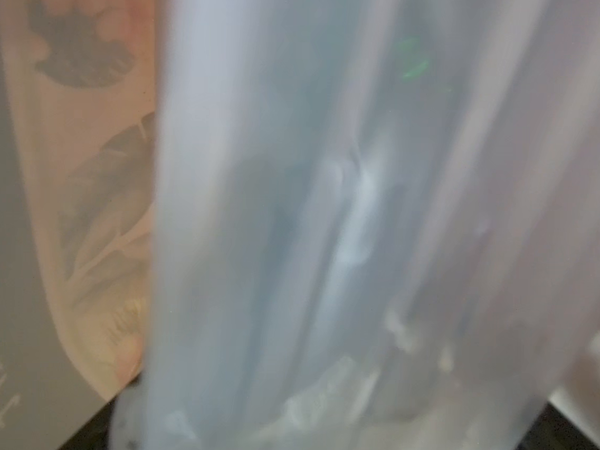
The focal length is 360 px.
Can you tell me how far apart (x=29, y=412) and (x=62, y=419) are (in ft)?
0.064

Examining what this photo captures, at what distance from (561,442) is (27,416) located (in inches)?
6.93

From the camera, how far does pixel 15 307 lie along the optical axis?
0.135 metres

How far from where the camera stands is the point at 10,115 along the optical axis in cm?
11.0

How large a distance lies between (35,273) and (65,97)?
0.199 feet

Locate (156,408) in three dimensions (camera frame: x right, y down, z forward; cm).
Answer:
(-3.8, 4.5, 10.3)

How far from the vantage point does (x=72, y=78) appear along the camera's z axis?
124mm

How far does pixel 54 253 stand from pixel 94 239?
0.053 ft

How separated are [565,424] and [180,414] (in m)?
0.079

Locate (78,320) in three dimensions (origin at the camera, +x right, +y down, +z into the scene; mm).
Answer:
(-95, 37, 164)

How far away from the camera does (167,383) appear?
89 mm

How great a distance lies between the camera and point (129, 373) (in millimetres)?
201

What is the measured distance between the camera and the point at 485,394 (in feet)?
0.298

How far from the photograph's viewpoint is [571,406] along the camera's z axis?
0.122m

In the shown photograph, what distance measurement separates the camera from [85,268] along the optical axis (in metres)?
0.158

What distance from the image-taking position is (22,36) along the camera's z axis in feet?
0.346

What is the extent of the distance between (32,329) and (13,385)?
0.060ft

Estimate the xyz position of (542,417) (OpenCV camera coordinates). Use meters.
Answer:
(0.050, 0.037, 0.075)
